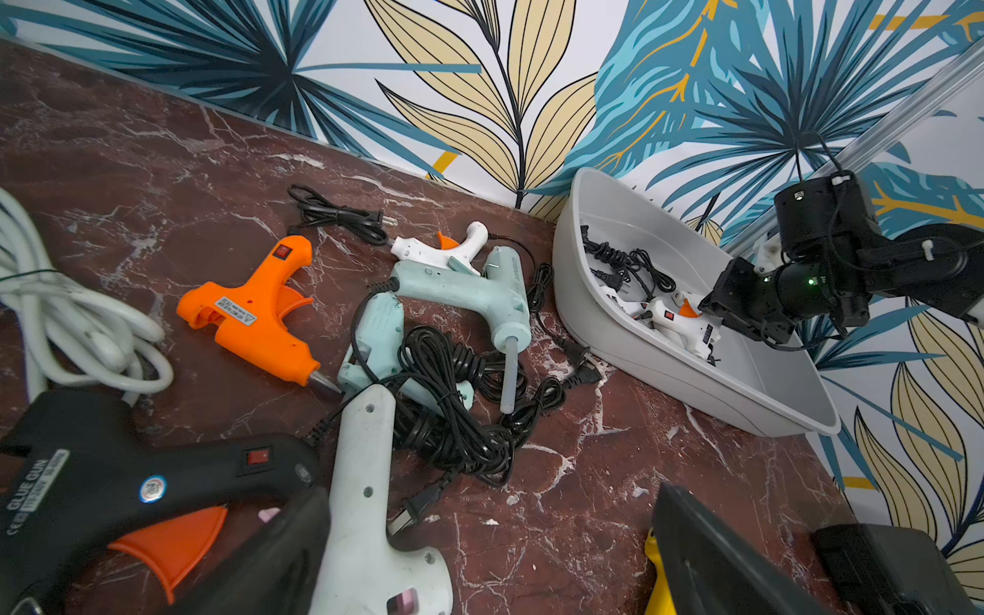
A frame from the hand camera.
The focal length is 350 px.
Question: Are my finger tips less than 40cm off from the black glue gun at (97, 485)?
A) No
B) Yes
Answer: B

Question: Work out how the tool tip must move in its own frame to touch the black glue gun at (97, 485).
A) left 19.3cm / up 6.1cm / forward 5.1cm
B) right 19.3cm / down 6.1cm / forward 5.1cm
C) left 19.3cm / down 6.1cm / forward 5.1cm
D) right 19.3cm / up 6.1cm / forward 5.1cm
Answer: C

